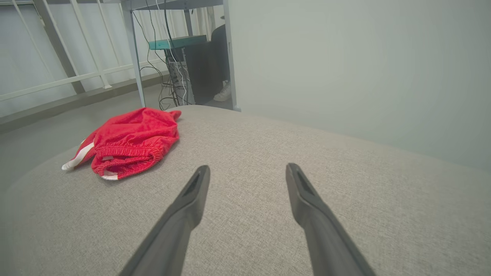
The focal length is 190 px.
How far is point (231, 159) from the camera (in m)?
0.320
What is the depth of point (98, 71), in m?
1.643
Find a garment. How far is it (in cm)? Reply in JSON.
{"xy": [130, 142], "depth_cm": 31.8}
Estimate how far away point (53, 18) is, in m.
1.309
